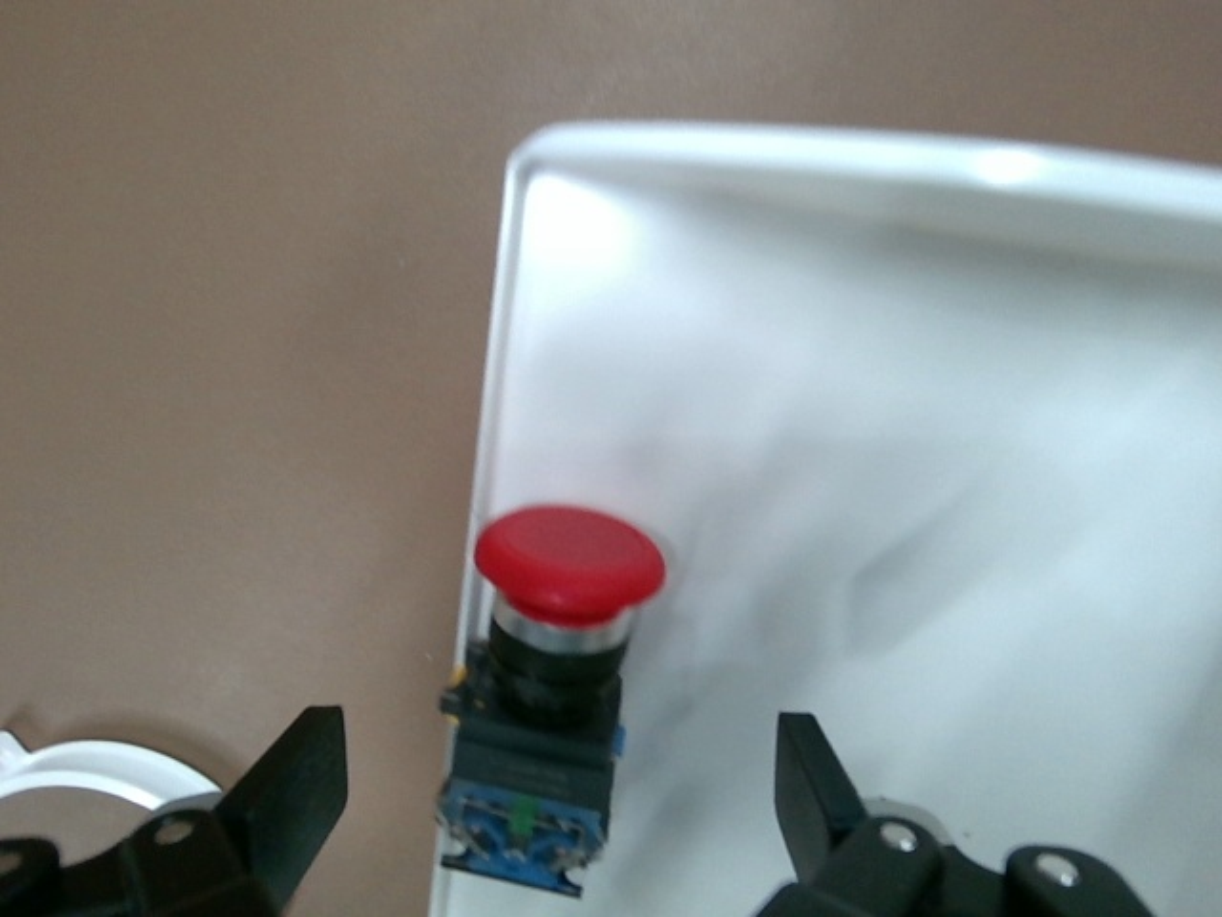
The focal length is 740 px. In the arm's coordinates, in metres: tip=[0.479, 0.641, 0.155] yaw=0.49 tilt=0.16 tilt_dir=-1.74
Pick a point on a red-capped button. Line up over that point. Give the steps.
Red-capped button: at (569, 564)
Where the gripper would land: (587, 648)
Offset right in the image ≈ -0.005 m
Offset up in the image ≈ 0.022 m
Image right, in the arm's axes = (cos(yaw), sin(yaw)) = (cos(0.49), sin(0.49)) = (0.882, 0.471)
Image up, in the arm's axes = (-sin(yaw), cos(yaw)) = (-0.471, 0.882)
Move = offset right * image right + offset up * image up = -0.005 * (0.882, 0.471) + 0.022 * (-0.471, 0.882) = (-0.015, 0.017) m
Target = tip + move = (0.479, 0.641) + (-0.015, 0.017) = (0.464, 0.658) m
Distance to move = sqrt((-0.015)^2 + 0.017^2) = 0.023 m
Lined up already (within 0.02 m)? 0.023 >= 0.02, so no
